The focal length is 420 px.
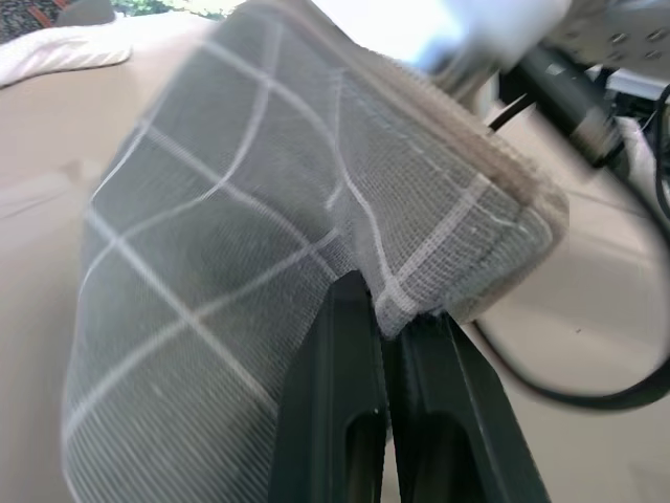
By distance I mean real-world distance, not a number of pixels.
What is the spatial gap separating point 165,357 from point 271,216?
0.046 meters

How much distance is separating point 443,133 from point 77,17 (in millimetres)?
471

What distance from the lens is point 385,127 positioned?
0.076 meters

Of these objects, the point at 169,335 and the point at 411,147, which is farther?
the point at 169,335

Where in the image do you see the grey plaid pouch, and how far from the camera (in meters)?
(262, 210), 0.115 meters

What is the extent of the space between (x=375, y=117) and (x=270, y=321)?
0.162 ft

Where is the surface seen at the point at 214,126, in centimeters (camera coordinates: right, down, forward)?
(-3.8, -3.9, 12.8)

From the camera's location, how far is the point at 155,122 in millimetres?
141

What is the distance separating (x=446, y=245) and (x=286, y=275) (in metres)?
0.050

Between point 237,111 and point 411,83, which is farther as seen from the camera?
point 237,111

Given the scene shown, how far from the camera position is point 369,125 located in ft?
0.263

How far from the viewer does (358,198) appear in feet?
0.271

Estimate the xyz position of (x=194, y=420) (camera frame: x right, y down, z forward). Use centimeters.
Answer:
(-2.6, 3.1, 7.6)

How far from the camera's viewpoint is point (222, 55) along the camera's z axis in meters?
0.131

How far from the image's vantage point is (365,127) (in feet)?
0.266

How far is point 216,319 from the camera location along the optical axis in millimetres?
94

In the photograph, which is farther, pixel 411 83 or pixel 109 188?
pixel 109 188

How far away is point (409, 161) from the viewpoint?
0.070m
